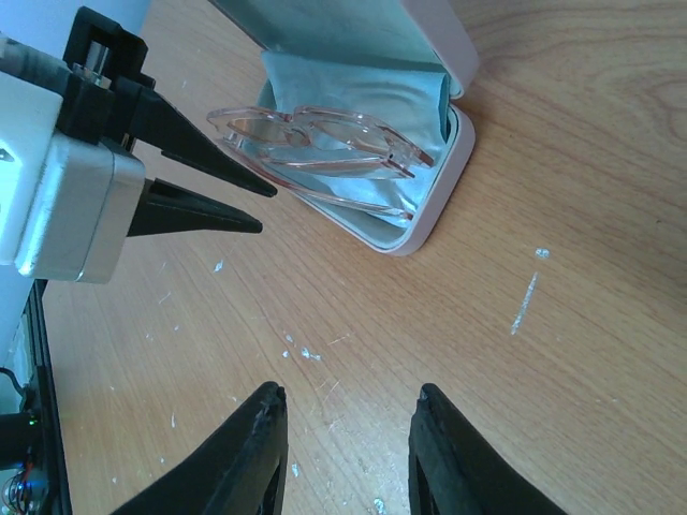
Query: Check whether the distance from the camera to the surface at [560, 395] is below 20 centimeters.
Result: yes
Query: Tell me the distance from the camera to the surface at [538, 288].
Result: I'd say 15.0 centimeters.
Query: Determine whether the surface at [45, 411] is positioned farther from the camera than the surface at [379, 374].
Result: yes
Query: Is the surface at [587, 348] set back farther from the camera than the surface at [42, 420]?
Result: no
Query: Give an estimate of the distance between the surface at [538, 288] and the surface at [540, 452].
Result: 5.6 centimeters
